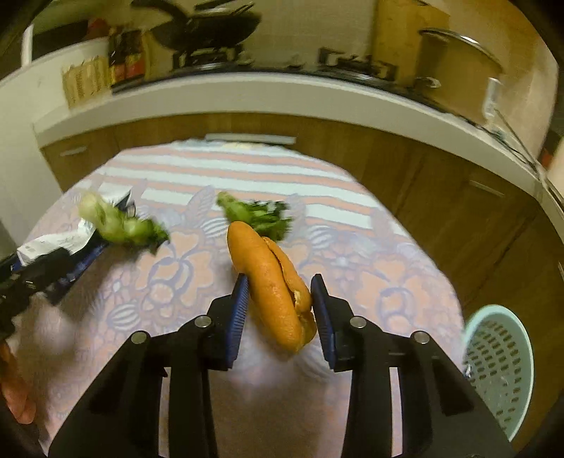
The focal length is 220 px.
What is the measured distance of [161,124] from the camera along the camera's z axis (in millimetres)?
302

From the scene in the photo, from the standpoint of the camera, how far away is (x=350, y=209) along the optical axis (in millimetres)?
228

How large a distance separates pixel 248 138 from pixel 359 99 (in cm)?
17.6

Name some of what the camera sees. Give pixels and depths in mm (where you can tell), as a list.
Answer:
- light blue perforated basket (500, 366)
- white counter (282, 95): 254 mm
- orange peel (271, 281): 106 mm

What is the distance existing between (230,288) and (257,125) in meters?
0.247

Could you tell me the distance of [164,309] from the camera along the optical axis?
0.476 feet

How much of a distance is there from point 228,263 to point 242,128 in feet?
0.744

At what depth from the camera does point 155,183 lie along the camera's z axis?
0.795 feet

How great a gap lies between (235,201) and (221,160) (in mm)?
102

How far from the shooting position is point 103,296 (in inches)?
5.50

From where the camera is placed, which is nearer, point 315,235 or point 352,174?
point 315,235

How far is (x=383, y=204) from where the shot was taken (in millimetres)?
391

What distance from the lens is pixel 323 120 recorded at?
285 millimetres

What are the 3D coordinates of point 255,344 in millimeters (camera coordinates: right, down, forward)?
(-18, 80, 135)

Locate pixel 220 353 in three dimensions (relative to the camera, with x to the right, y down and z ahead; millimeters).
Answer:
(-21, 42, 63)

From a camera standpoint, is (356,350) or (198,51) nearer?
(356,350)

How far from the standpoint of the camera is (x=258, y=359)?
12.8cm

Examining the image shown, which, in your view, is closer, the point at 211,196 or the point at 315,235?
the point at 315,235
